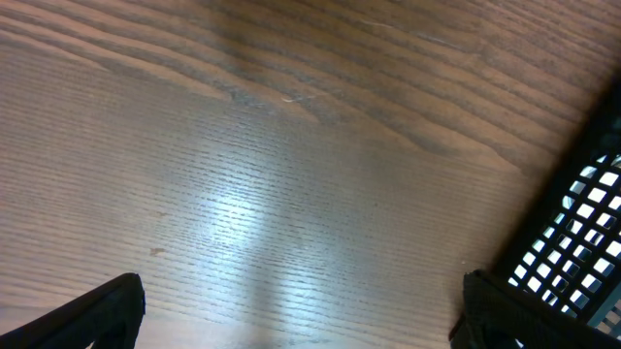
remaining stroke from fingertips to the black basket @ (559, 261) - 9.7 cm
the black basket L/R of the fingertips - right
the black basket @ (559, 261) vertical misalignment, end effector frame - 7.6 cm down
